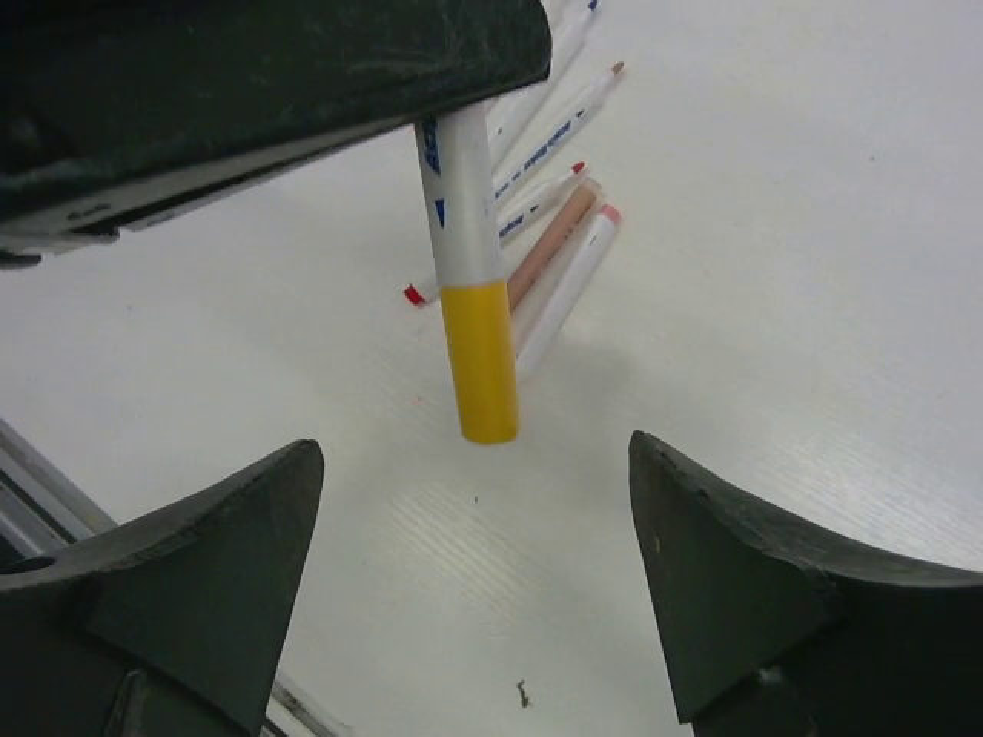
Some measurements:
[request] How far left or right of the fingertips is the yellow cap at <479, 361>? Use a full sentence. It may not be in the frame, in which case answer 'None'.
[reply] Lining my fingers up with the yellow cap at <479, 361> takes a sideways move of 0.1 inches right.
